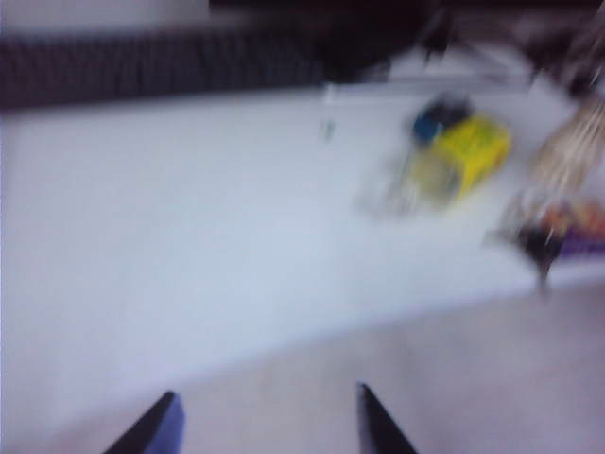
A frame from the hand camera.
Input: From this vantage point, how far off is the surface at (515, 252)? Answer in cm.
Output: about 41.4 centimeters
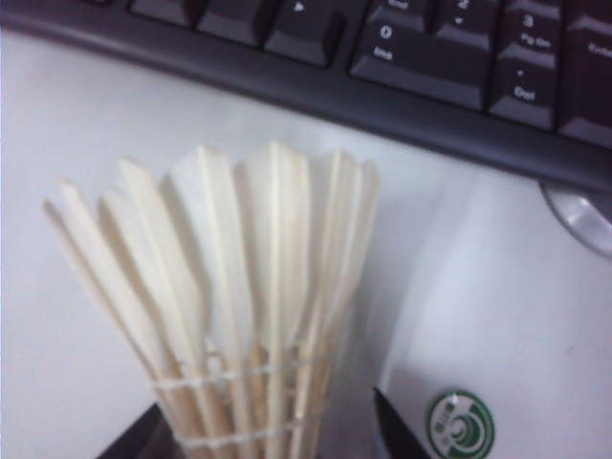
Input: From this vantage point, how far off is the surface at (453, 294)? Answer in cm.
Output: about 12.4 centimeters
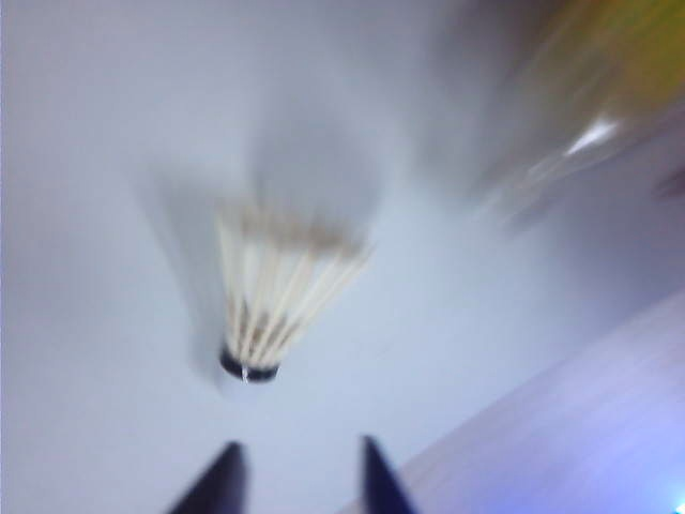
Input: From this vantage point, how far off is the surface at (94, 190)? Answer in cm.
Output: about 21.4 centimeters
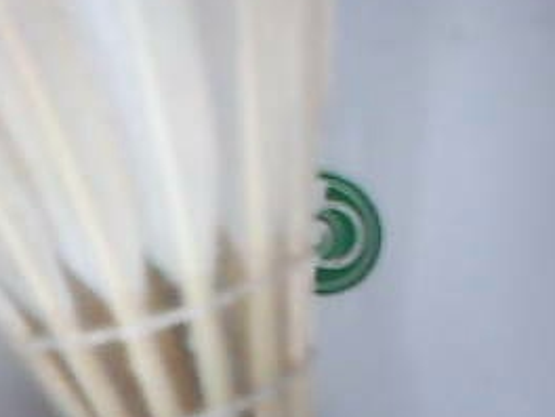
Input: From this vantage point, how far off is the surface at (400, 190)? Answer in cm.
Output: about 13.9 centimeters
